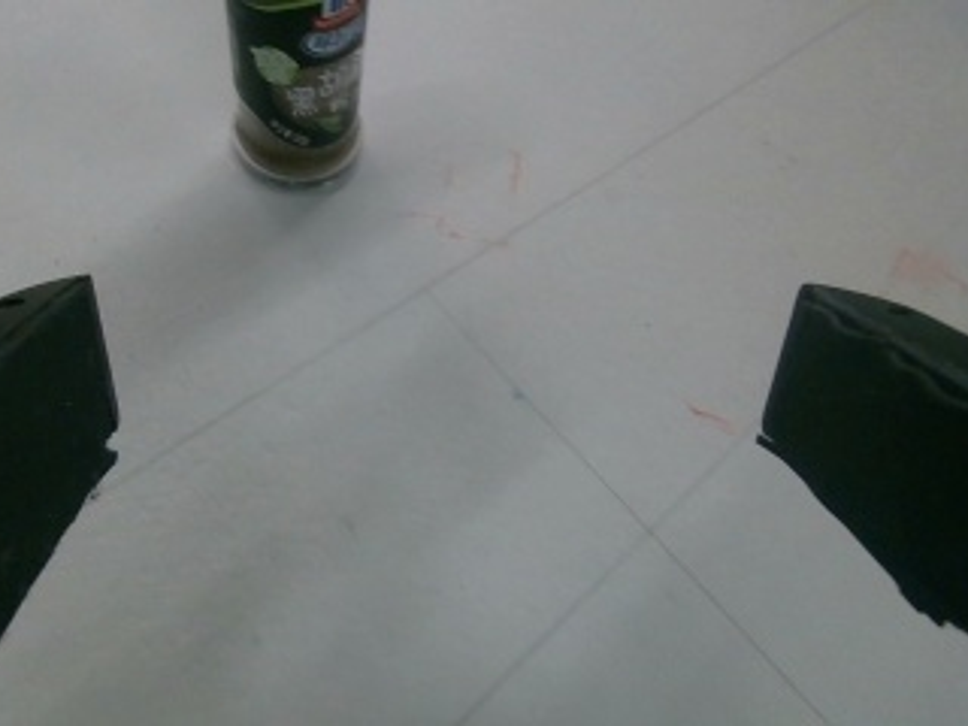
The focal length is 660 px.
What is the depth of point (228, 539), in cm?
15.5
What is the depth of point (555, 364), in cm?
19.0
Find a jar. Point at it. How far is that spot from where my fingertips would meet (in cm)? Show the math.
Where the fingertips would meet: pixel (428, 334), depth ≈ 10.8 cm
Jar: pixel (297, 92), depth ≈ 17.5 cm
Forward = object depth - fingertip depth = 17.5 - 10.8 = 6.7 cm
Right of the fingertips ≈ -3.2 cm
Down from the fingertips ≈ -6.8 cm
Total distance = sqrt(forward^2 + right^2 + down^2) = sqrt(6.7^2 + (-3.2)^2 + (-6.8)^2) = 10.1 cm
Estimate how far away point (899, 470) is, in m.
0.07
